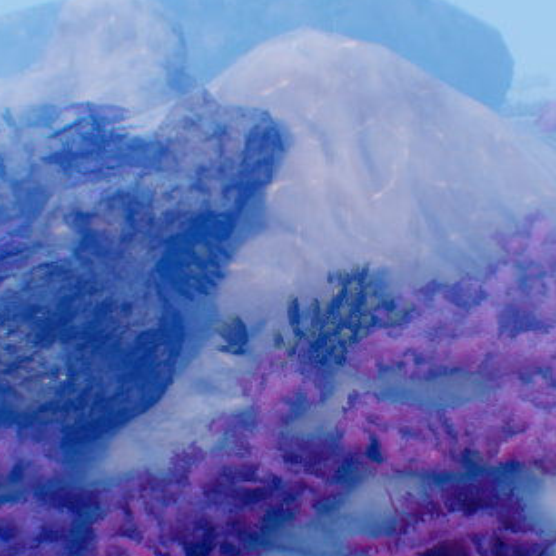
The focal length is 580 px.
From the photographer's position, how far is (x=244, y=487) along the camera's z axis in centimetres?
523

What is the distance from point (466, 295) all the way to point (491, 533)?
4738mm

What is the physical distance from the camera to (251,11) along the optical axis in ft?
68.2

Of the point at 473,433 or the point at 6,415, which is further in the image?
the point at 6,415

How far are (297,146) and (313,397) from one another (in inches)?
169

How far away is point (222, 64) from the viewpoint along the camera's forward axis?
2050 cm

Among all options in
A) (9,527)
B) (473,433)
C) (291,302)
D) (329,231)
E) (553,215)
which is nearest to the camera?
(9,527)

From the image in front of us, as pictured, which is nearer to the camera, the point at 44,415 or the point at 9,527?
the point at 9,527

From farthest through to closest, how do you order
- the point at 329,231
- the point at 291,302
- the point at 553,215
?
the point at 553,215
the point at 329,231
the point at 291,302

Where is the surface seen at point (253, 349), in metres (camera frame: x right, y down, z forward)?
(-0.32, 1.06, 8.20)

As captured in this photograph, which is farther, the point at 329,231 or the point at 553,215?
the point at 553,215

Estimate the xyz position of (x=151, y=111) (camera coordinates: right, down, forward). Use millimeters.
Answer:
(-2308, -3022, 11539)

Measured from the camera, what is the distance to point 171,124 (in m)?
9.21

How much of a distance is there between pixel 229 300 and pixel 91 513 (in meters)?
3.96

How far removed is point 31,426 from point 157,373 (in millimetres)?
1716

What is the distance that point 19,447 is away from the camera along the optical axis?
6.29 metres

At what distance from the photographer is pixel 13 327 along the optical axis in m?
6.49

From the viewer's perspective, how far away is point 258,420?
21.9 feet

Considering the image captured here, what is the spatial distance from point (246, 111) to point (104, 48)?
766cm

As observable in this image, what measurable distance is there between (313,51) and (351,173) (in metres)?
2.33

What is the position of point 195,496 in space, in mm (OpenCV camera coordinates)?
(-713, 1944, 4990)

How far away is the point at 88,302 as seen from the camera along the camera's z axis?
7040 mm

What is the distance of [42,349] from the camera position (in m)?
6.57
